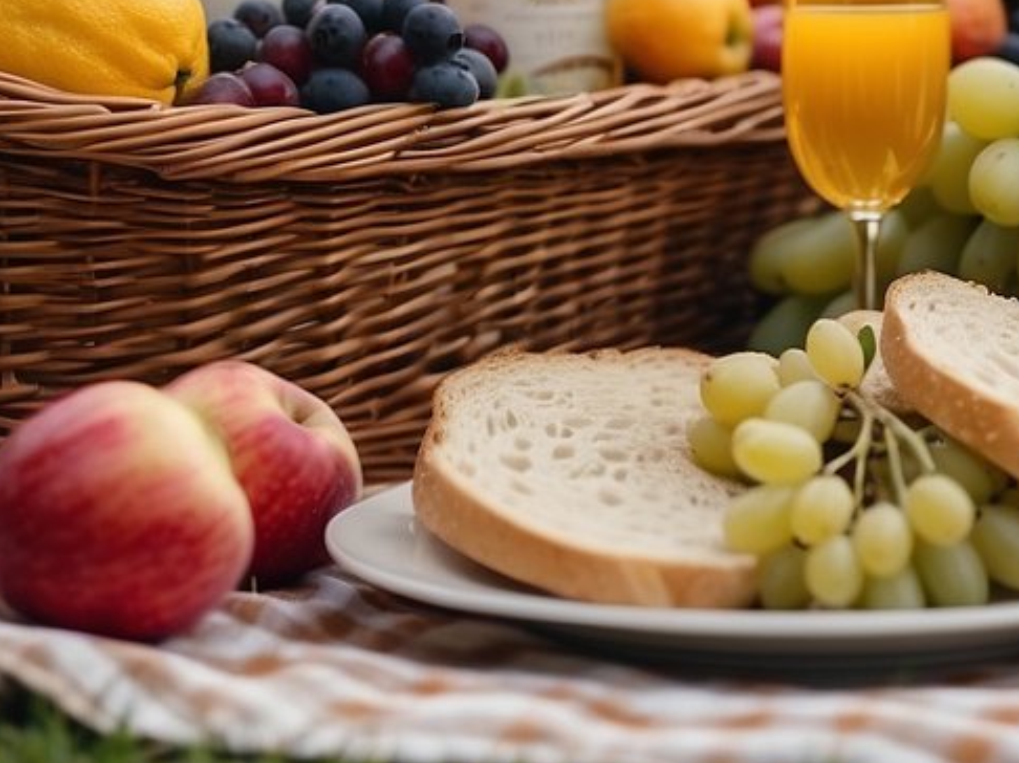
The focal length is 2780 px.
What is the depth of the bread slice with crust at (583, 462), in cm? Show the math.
Opposite edges: (412, 486), (735, 488)
Real size ≈ 25.6 cm
Size in pixels = √((735 − 412)² + (488 − 486)²) = 323 px
Depth = focal length × real size / size in pixels = 2780 × 25.6 / 323 = 220.3 cm
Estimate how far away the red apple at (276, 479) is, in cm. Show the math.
Opposite edges: (225, 360), (316, 568)
Real size ≈ 18.6 cm
Size in pixels = √((316 − 225)² + (568 − 360)²) = 227 px
Depth = focal length × real size / size in pixels = 2780 × 18.6 / 227 = 227.8 cm
